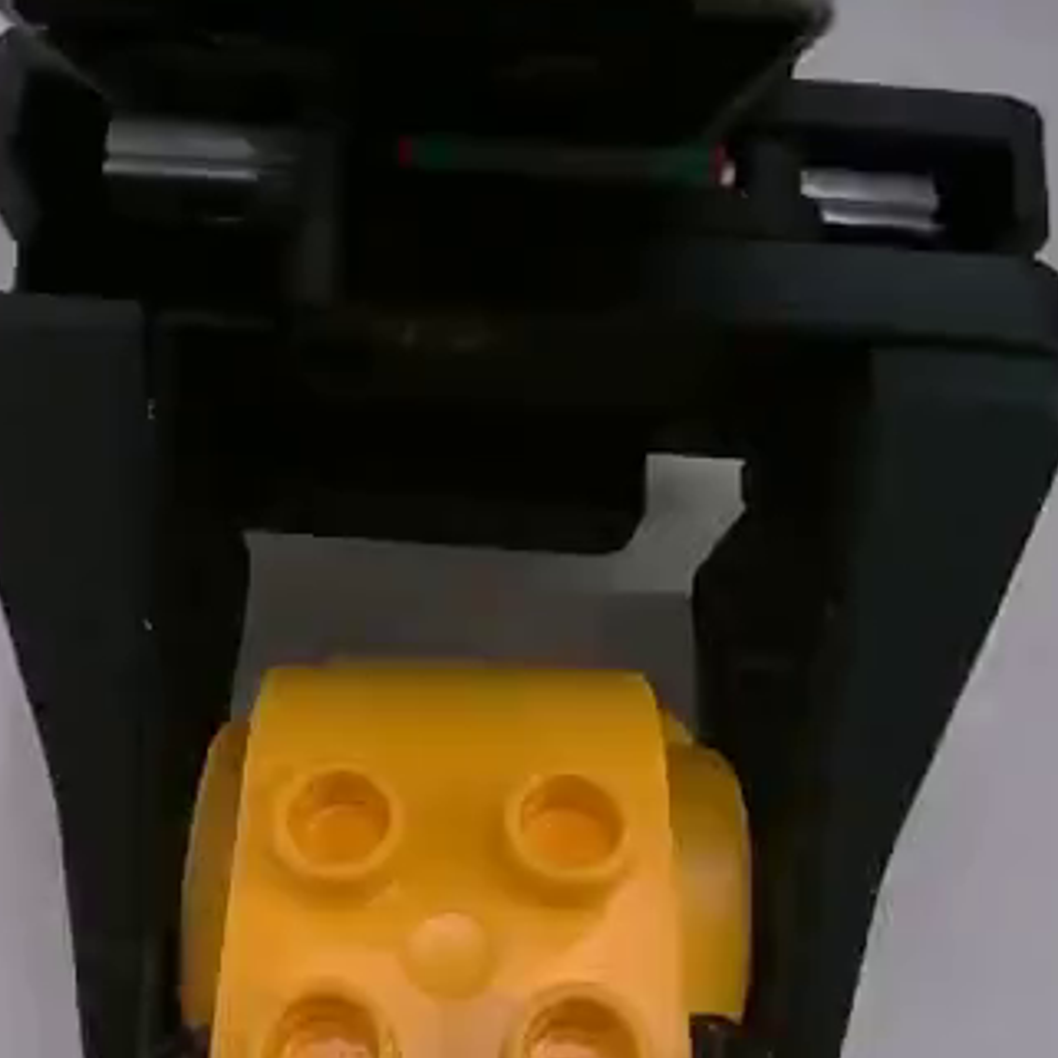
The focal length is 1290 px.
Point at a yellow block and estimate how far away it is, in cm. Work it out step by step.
Location: (466, 894)
Endpoints: (212, 1036), (687, 1036)
Size in the image = 687 - 212 = 475 px
Actual size: about 3.3 cm
Depth = focal length * actual size / size in the image = 1290 * 3.3 / 475 = 9.0 cm
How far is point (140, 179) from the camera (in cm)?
10.9
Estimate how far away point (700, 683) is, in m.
0.168
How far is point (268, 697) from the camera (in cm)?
10.5
